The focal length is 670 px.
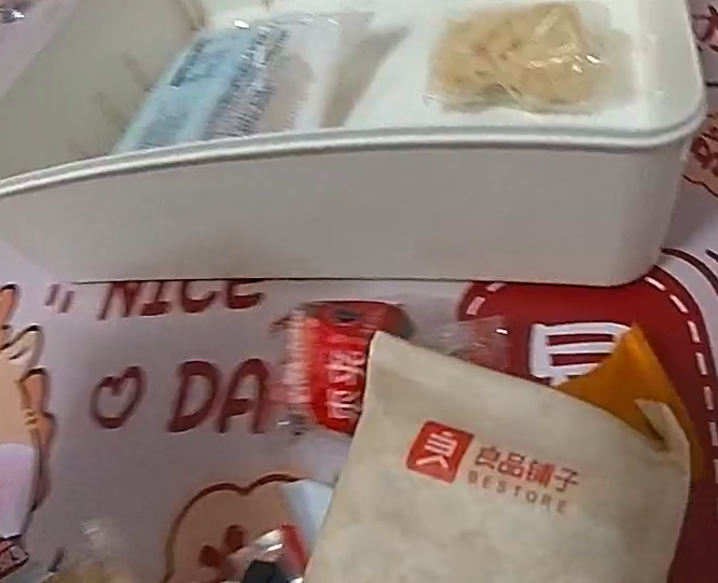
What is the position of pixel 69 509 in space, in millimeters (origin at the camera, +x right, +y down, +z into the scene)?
(-125, 87, 250)

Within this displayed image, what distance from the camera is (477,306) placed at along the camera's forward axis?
244 millimetres

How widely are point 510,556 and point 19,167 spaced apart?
0.315m

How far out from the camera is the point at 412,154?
7.42 inches

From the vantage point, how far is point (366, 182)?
0.206m

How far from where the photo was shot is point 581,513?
8.5cm

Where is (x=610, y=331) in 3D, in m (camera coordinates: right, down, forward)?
(0.090, 0.013, 0.223)

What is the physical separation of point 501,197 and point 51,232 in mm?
195

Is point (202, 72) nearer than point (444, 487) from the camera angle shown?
No

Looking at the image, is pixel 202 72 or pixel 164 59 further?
pixel 164 59

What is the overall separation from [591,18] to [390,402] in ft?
1.006

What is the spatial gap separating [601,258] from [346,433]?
109 millimetres

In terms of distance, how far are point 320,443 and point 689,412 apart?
0.130 m

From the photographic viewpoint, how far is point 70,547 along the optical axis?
0.240m

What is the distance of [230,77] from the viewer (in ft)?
1.061

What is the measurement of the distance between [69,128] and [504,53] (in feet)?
0.762

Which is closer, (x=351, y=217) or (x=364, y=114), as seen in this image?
(x=351, y=217)

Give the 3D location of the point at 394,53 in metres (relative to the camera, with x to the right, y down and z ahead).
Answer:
(0.017, -0.134, 0.351)

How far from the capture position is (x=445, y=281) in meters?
0.254

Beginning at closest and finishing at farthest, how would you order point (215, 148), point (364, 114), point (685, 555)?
point (685, 555)
point (215, 148)
point (364, 114)

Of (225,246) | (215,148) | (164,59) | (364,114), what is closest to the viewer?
(215,148)

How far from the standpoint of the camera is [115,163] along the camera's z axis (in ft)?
0.724

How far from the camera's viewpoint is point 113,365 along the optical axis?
285mm
